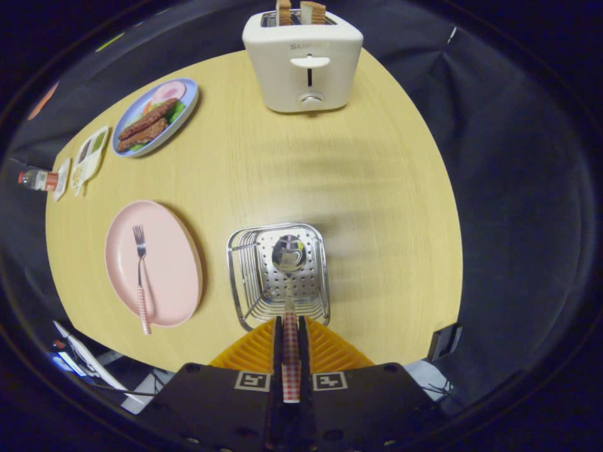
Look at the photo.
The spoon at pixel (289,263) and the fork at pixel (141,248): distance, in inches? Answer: 9.4 in
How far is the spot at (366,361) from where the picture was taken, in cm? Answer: 7.4 cm
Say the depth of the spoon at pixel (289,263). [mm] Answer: 243 mm
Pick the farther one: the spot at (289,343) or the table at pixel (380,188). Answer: The table at pixel (380,188)
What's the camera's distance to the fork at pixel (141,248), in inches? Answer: 9.5 in
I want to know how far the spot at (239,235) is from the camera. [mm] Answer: 252 mm
